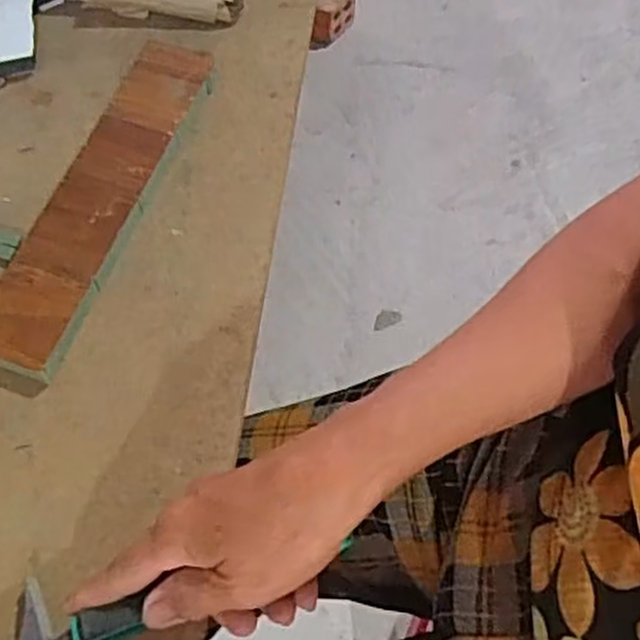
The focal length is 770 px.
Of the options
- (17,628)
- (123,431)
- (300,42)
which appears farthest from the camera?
(300,42)

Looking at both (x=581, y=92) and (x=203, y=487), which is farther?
(x=581, y=92)

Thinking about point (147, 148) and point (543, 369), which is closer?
point (543, 369)

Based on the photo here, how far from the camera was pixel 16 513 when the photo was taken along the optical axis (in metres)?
0.437

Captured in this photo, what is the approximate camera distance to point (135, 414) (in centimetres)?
45.5

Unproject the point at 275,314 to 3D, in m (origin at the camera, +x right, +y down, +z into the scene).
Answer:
(-0.065, -0.011, 1.081)

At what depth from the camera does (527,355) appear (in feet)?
1.146

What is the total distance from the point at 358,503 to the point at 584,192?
0.950 metres

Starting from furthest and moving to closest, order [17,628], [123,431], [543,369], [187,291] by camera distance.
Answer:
[187,291] → [123,431] → [17,628] → [543,369]

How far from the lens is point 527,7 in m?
1.311

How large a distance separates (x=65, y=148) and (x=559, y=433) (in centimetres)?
38.3

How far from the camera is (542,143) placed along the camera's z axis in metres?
1.211

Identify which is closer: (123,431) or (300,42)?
(123,431)

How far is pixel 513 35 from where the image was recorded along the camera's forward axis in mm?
1290

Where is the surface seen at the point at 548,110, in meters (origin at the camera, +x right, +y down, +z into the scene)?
(0.368, -0.343, 1.244)

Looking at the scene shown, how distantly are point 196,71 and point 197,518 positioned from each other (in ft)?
1.118

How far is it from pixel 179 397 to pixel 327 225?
2.338ft

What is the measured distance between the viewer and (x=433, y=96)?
49.26 inches

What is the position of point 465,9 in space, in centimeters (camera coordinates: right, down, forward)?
(25.3, -54.8, 132.2)

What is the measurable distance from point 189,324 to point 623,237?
25.8cm

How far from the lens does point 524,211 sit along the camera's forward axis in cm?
114.9

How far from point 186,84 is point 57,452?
0.271 m

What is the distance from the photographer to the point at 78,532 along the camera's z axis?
43.1 centimetres
